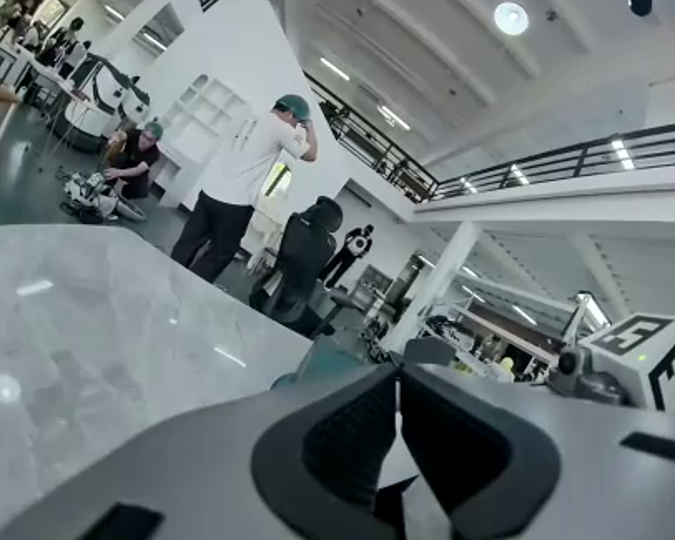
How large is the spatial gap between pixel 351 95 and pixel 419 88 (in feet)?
8.394

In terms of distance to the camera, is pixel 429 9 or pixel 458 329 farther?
pixel 429 9

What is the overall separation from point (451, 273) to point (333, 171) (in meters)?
2.365

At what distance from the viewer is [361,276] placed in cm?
536.8

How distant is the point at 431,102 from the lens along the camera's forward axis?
548.5 cm

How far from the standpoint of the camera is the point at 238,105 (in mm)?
3308

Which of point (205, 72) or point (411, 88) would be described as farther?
point (411, 88)

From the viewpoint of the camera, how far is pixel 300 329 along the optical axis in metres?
1.655

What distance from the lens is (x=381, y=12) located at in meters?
3.960

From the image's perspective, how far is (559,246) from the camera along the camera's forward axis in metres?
2.531

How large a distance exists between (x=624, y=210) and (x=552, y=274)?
8.246ft

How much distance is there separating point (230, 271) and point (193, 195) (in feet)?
5.123

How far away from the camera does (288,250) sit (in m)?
1.639

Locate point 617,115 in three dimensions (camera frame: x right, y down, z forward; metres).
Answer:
(4.916, -2.756, 2.213)

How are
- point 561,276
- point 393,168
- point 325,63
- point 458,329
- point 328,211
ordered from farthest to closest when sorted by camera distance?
point 325,63, point 393,168, point 561,276, point 458,329, point 328,211

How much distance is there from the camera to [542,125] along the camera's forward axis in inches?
145.03

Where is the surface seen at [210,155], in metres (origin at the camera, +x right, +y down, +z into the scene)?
(-1.940, -1.620, 3.437)

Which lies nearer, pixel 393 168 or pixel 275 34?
pixel 275 34

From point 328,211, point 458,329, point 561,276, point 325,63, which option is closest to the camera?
point 328,211

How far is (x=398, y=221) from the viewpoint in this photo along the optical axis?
5379 mm

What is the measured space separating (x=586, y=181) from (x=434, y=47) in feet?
15.493

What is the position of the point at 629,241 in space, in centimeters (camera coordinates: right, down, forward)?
(279.9, -19.3, 141.9)

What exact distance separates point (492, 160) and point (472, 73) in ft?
8.286
